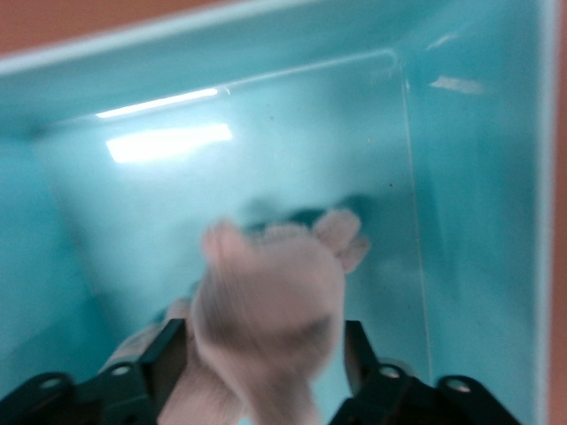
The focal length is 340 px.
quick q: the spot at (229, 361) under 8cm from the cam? no
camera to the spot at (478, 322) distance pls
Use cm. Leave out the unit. 17.0
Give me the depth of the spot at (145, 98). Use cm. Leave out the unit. 18.9
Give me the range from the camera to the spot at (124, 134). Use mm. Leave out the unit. 202
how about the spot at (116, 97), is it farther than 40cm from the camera no
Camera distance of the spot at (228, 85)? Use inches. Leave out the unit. 7.6
